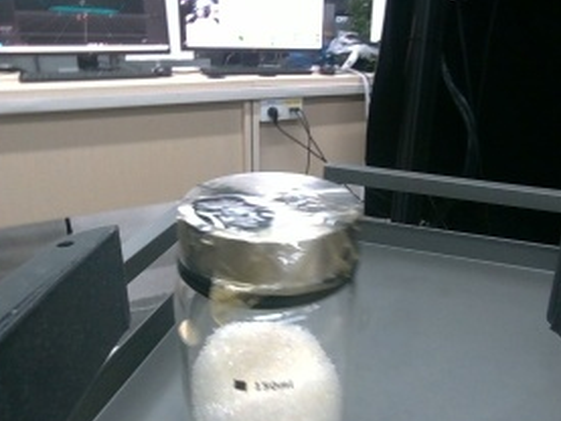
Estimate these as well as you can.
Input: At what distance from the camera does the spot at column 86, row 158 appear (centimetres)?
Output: 149 cm
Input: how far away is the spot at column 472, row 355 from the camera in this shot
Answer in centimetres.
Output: 23 cm
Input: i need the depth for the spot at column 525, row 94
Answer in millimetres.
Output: 1169 mm
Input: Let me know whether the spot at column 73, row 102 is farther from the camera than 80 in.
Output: no
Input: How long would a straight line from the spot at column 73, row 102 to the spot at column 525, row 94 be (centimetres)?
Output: 134 cm
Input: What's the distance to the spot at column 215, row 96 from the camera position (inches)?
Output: 62 in
